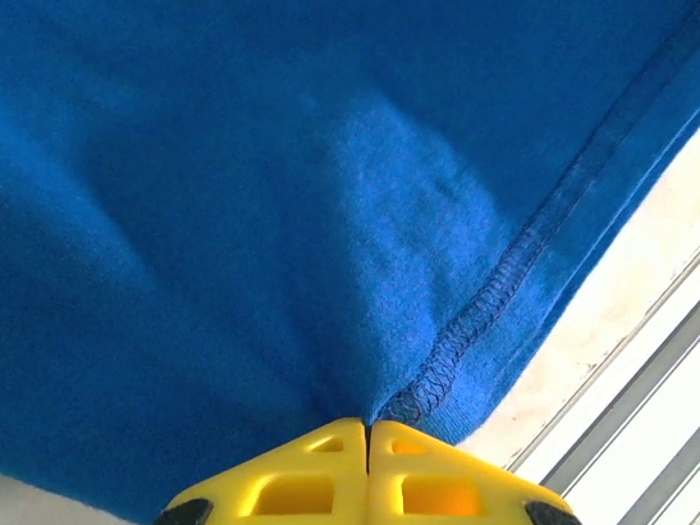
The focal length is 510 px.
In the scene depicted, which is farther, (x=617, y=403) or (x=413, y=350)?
(x=617, y=403)

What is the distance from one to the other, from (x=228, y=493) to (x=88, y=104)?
0.122 metres

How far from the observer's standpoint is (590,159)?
15.5cm

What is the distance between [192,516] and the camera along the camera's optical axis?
61mm

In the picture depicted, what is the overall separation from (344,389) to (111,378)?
0.062 m

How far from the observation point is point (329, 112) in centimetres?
14.4

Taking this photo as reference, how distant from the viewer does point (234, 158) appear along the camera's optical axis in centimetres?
14.2

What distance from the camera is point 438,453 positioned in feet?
0.251

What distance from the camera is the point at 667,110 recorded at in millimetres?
156

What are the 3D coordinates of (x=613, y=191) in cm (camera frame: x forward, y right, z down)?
(15.2, 8.1, -2.2)

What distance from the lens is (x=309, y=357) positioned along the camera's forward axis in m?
0.133

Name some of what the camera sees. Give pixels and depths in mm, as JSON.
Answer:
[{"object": "stitched hem", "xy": [513, 273], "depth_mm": 145}]

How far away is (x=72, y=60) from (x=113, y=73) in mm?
12

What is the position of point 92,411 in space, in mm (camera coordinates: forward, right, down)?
(134, -68, 40)

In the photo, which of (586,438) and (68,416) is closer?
(68,416)

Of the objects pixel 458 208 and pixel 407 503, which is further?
pixel 458 208

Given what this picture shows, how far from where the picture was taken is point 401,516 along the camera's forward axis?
60mm

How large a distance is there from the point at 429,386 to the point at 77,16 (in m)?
0.142
